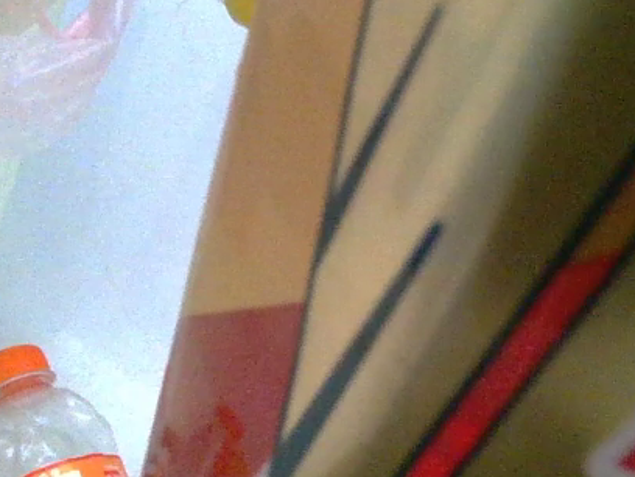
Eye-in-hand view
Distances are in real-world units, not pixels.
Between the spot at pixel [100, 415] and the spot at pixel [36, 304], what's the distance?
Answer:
9 cm
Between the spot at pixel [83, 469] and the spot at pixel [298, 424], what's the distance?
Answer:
26 cm
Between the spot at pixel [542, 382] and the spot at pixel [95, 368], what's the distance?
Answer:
36 cm
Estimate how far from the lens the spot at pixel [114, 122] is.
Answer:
49 cm
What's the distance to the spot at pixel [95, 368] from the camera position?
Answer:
37 cm
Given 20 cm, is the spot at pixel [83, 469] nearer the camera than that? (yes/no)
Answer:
no
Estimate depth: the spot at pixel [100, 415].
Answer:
33 cm
